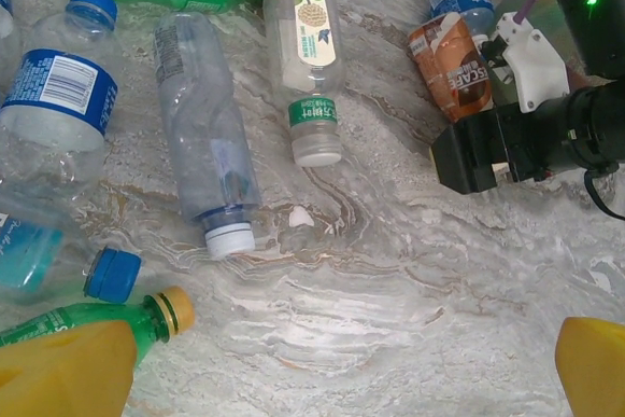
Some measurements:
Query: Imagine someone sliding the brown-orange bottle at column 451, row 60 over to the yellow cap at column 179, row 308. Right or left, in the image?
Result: left
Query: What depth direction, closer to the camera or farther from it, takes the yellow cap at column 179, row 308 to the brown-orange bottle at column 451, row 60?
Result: farther
